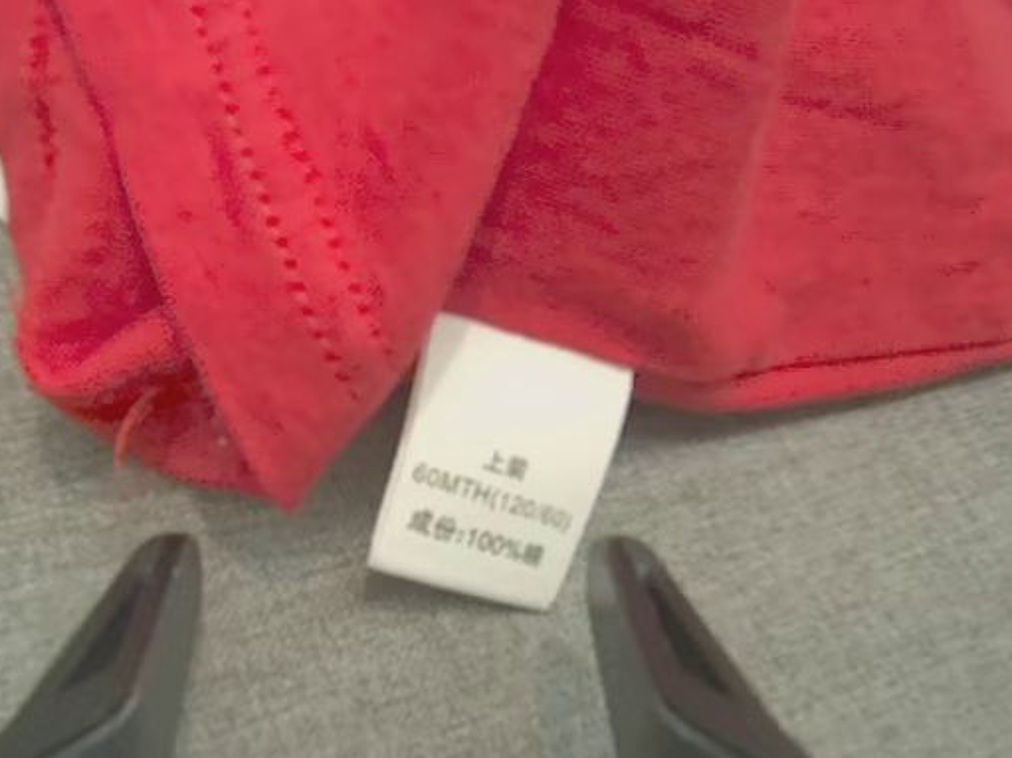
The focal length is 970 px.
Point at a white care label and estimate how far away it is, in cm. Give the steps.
Position in the image: (511, 430)
Opposite edges: (462, 590), (537, 342)
Apparent size = sqrt((537 - 462)^2 + (590 - 342)^2) = 259 px
Actual size ≈ 3.0 cm
Distance from the camera = focal length * actual size / apparent size = 970 * 3.0 / 259 = 11.2 cm
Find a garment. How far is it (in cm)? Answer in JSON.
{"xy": [450, 97], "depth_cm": 8.9}
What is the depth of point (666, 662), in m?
0.086
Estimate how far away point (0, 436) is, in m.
0.114
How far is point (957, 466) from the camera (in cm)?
14.8
